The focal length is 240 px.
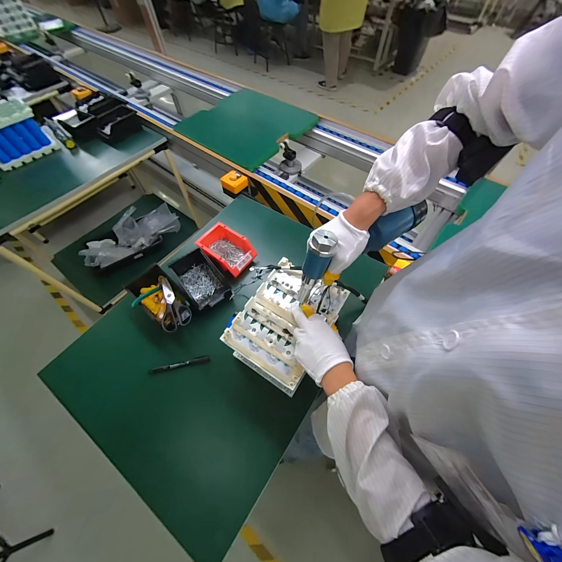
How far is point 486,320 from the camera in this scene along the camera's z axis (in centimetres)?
20.7

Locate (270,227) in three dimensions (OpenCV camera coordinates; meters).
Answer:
(-0.038, -0.196, 0.879)

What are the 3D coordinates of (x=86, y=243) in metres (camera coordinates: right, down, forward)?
(-1.352, -0.264, 1.670)

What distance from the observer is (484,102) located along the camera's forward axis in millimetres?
297

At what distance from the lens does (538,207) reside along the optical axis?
198 mm

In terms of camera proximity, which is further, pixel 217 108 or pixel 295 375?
pixel 217 108

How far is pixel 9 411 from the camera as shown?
1392 millimetres

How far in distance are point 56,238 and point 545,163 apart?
290.9 cm

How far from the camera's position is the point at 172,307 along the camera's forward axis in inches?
25.42

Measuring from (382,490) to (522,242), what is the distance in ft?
0.95

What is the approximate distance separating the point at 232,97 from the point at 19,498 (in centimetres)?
236.3

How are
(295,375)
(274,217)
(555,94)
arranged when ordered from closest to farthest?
(555,94), (295,375), (274,217)

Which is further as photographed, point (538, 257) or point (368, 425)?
point (368, 425)

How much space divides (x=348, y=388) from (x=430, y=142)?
363 mm

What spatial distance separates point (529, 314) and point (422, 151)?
10.18 inches

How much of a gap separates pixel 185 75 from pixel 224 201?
1.07 m

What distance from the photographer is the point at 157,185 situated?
244.8 centimetres

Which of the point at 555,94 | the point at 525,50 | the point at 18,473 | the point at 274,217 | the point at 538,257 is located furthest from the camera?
the point at 18,473

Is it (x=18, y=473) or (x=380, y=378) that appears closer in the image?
(x=380, y=378)

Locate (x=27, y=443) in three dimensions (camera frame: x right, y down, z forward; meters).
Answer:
(-1.428, 0.916, 1.351)

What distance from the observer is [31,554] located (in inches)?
41.79

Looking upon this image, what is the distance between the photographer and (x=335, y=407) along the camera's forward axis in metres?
0.34

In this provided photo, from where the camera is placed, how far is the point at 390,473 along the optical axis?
0.913 feet
